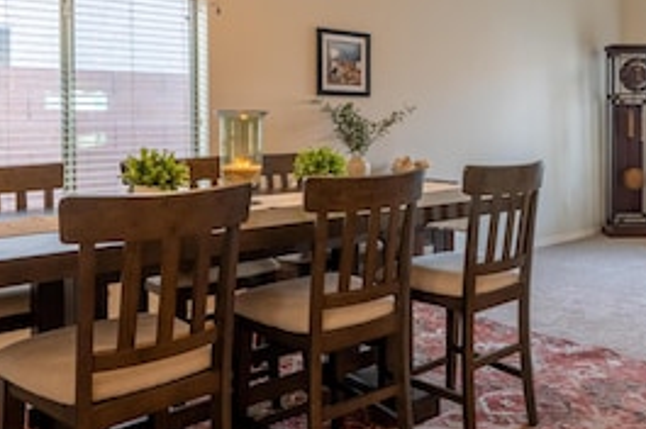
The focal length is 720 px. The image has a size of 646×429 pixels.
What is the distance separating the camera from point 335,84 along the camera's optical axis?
4.78m

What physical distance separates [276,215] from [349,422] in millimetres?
951

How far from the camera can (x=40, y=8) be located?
12.6 ft

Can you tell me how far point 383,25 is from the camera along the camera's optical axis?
5018 millimetres

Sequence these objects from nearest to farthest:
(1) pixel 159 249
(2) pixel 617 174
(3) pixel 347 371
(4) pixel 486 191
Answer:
(1) pixel 159 249 → (4) pixel 486 191 → (3) pixel 347 371 → (2) pixel 617 174

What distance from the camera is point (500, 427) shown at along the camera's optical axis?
9.38 ft

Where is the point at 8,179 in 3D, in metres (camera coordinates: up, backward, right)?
(0.16, -3.08, -1.20)

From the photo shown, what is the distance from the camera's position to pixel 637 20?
6.79 meters

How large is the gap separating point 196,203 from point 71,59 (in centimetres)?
252

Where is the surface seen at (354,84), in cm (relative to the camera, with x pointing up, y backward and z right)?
(91, -488, 24)

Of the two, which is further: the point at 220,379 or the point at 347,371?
the point at 347,371

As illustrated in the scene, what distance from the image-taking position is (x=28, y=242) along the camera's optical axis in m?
2.26

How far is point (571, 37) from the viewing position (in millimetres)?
6412

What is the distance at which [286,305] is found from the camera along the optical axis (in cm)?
245

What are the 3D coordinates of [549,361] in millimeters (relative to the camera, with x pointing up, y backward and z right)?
(-724, -3521, 1137)

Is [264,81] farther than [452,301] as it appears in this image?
Yes

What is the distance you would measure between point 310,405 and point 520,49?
4.56 metres

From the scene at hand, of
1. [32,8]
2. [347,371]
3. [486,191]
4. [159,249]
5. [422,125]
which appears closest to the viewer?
[159,249]

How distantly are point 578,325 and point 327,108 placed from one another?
6.89 ft

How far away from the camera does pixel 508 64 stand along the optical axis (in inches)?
232

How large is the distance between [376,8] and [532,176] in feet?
8.93

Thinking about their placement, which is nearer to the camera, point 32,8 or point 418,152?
point 32,8

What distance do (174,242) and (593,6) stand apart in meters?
6.03
